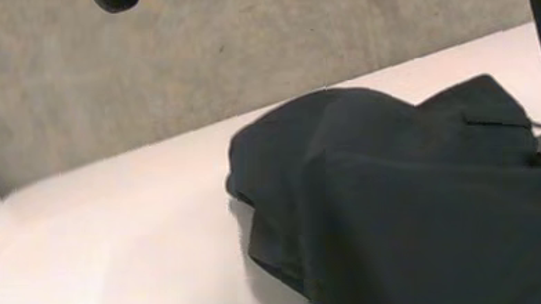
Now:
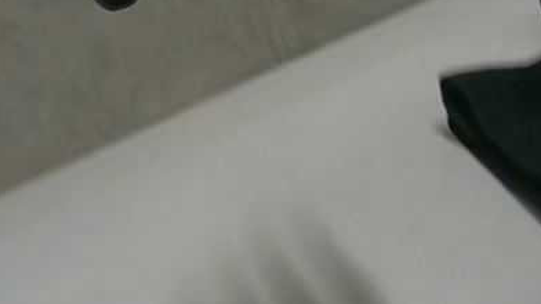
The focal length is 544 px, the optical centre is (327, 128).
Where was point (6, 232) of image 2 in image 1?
[136, 184]
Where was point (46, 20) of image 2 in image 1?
[183, 12]
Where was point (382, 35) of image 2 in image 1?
[467, 57]
